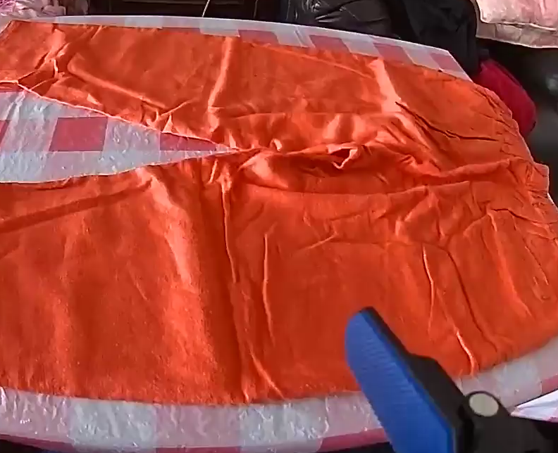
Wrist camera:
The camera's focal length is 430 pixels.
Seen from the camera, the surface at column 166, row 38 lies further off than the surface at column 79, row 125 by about 14 centimeters.
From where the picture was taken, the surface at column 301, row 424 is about 29 centimeters away.
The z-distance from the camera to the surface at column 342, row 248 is 38 centimeters.
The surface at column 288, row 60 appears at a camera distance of 57 centimeters.
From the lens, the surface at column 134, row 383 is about 27 centimeters away.
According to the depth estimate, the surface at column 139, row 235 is 35 centimeters from the camera.
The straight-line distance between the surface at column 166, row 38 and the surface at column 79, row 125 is 22 centimeters.
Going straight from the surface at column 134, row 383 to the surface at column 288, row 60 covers 46 centimeters.
